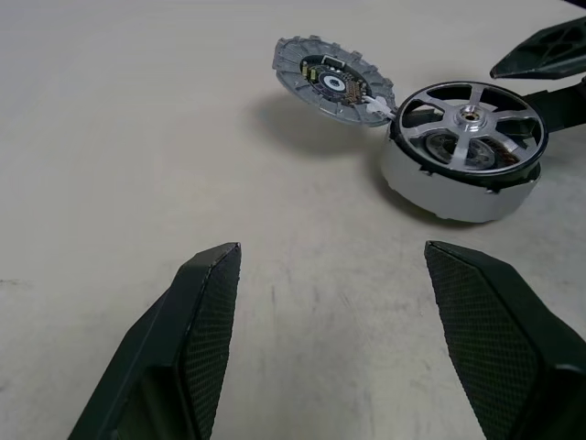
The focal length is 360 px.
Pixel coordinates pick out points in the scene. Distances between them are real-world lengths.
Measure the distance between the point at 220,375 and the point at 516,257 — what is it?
17.5cm

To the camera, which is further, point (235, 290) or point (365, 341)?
point (365, 341)

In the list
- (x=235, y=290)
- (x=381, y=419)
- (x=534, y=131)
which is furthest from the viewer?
(x=534, y=131)

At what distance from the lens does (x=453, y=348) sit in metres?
0.086

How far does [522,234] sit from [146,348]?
0.208m

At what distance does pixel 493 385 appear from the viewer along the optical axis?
0.227 feet

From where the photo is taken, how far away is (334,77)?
9.24 inches

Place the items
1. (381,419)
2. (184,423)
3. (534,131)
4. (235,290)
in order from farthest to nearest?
(534,131), (381,419), (235,290), (184,423)

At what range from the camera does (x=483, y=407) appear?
0.073 meters

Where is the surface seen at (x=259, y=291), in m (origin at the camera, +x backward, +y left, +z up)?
(-0.175, 0.016, -0.034)

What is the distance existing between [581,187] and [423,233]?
12.0 cm

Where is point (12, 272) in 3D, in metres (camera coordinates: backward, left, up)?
(-0.171, 0.136, -0.024)

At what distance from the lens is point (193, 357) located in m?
0.064

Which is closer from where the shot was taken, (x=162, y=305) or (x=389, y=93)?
(x=162, y=305)

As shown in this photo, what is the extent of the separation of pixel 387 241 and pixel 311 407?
0.095 meters

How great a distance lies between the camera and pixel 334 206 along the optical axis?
0.212 meters

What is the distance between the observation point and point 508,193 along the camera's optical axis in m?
0.189

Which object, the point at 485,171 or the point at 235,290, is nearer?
the point at 235,290

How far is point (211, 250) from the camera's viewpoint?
0.304 feet

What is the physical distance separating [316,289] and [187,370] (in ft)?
0.393

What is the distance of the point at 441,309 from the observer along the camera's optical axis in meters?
0.095

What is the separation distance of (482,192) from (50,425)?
217mm

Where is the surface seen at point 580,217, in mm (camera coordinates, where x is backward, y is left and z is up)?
(-212, -172, 3)
